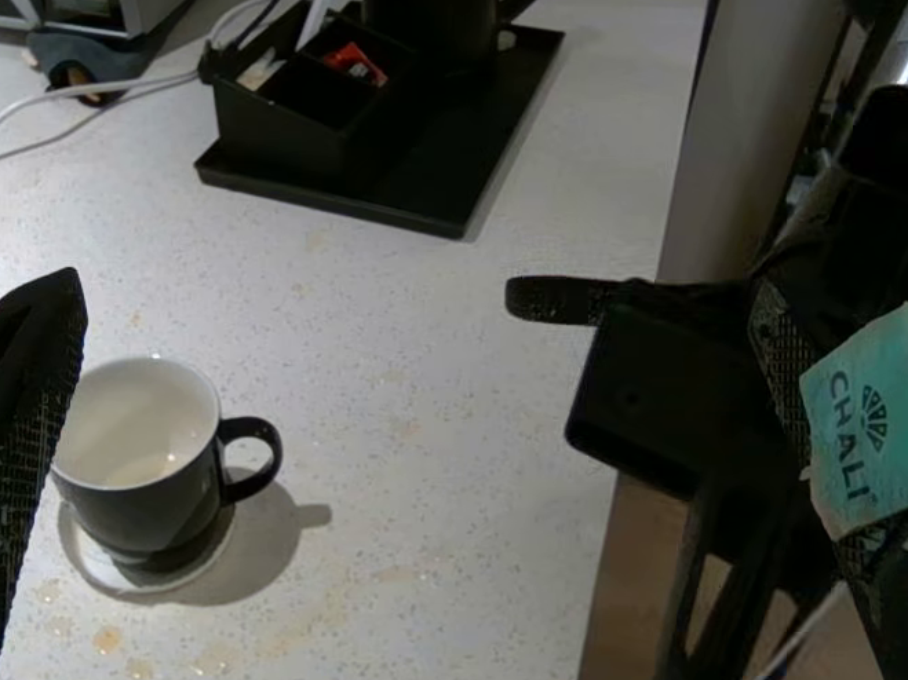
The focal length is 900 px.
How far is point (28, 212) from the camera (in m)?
0.744
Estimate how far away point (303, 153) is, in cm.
71.9
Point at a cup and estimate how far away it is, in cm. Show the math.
Location: (146, 490)
Edge pixels: (74, 512), (217, 395)
Apparent size = sqrt((217 - 74)**2 + (512 - 395)**2) = 185 px
Physical size ~ 9.1 cm
Depth = focal length * physical size / apparent size = 900 * 9.1 / 185 = 44.3 cm
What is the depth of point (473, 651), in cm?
46.3
